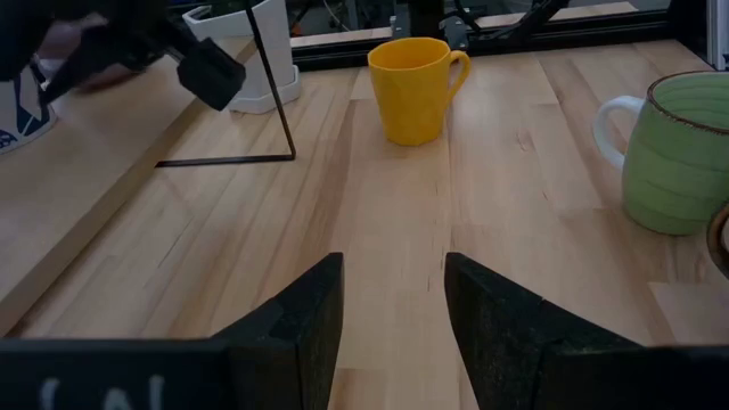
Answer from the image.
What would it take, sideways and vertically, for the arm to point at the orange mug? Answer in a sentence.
In the plane perpendicular to the gripper's axis, the tool must move to align with the orange mug by 3.6 centimetres right and 4.4 centimetres up.

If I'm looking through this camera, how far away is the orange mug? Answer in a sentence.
The image puts the orange mug at a depth of 37.8 centimetres.

